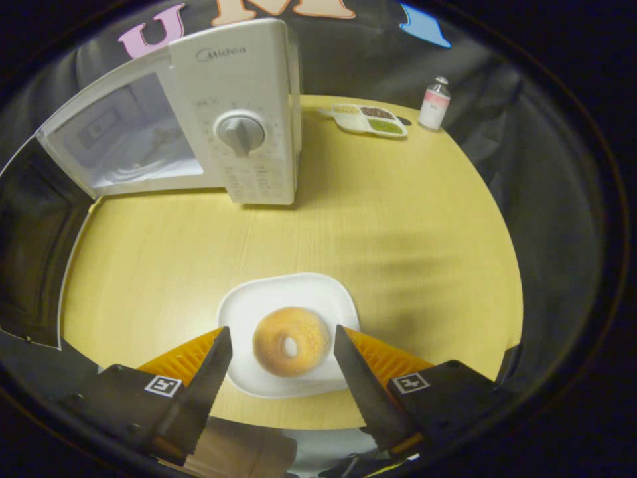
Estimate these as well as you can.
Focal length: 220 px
Is the doughnut located at (292,342) more in the foreground than the yellow table located at (388,219)? True or false? True
i need the depth for the white plate located at (269,299) 21 cm
Work out how far the white microwave located at (249,113) is from the camera's viewpoint. 13 cm
